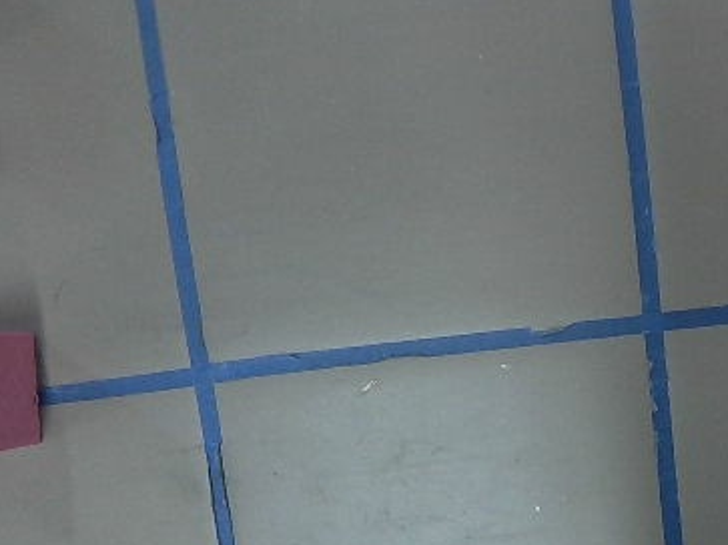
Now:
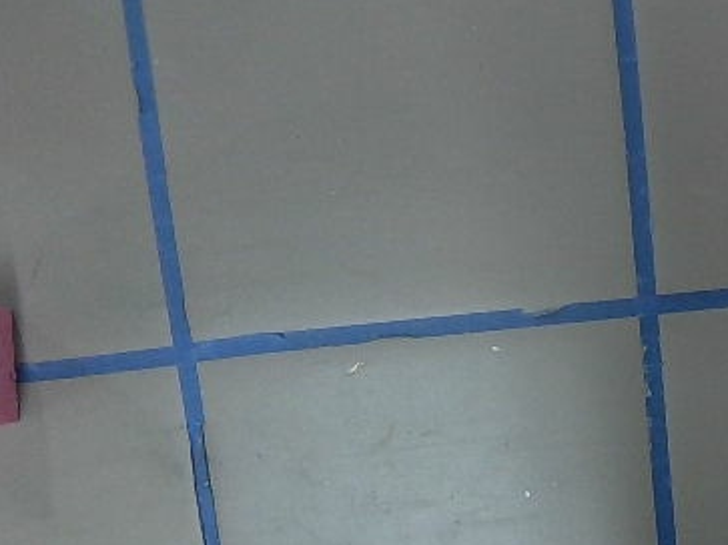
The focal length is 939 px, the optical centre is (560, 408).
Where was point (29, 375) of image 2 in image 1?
[51, 398]
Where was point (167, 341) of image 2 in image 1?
[185, 363]
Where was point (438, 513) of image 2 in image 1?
[450, 529]
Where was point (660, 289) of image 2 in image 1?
[665, 306]
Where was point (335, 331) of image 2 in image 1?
[349, 352]
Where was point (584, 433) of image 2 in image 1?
[592, 449]
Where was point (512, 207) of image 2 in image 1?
[519, 229]
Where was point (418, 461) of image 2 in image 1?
[430, 478]
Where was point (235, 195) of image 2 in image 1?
[250, 221]
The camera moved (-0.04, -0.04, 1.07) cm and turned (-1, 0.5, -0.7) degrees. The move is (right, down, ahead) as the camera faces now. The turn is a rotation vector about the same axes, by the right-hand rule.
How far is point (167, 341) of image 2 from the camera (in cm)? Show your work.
In image 1: (185, 363)
Lens distortion: small
Corrected for the turn = (185, 363) rotated by (1, -0.5, 0.7) degrees = (176, 342)
Parallax in x = 176 − 167 = 9 px, too small to triangulate
Depth ≈ 48.2 cm
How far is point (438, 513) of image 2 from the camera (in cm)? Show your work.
In image 1: (450, 529)
Lens distortion: small
Corrected for the turn = (450, 529) rotated by (1, -0.5, 0.7) degrees = (441, 511)
Parallax in x = 441 − 438 = 3 px, too small to triangulate
Depth ≈ 49.3 cm
